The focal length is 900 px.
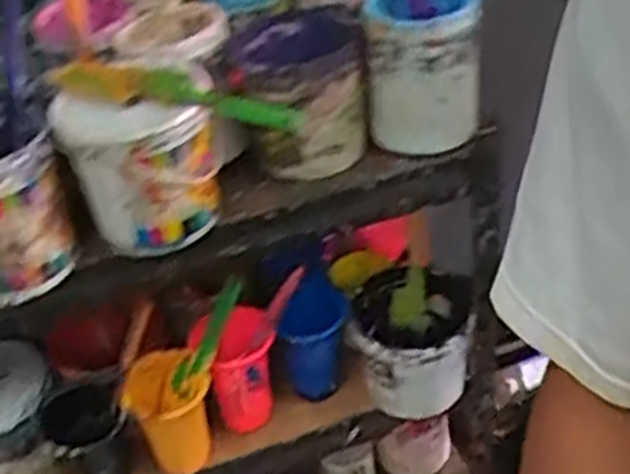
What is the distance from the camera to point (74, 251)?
0.73 meters

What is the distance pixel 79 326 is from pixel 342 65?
1.341ft

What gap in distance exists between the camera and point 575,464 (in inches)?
17.32

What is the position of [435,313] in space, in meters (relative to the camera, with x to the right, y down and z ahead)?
(0.130, 0.082, 0.977)

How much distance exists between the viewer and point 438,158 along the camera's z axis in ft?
2.65

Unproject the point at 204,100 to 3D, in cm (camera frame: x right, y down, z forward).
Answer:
(-8.5, -10.6, 69.4)

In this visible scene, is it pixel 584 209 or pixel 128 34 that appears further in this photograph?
pixel 128 34

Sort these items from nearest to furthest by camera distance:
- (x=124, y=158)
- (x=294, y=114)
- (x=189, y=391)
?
(x=124, y=158) < (x=294, y=114) < (x=189, y=391)

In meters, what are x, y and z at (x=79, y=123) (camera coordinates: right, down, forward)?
(-0.181, -0.087, 0.687)

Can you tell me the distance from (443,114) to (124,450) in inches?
18.38

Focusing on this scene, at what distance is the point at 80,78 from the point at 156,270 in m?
0.17

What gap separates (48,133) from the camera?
2.210ft

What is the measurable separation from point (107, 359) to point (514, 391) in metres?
0.66

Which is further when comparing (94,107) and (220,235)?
(220,235)

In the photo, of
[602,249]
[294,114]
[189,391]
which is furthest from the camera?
[189,391]

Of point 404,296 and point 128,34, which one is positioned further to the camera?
point 404,296

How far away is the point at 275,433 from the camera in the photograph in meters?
0.97

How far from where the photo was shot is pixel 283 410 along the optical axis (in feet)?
3.18

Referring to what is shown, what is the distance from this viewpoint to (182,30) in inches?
32.01

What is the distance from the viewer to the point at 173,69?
2.385ft

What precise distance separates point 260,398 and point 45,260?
30.6 centimetres

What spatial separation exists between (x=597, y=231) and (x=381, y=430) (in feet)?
2.21

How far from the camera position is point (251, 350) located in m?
0.89
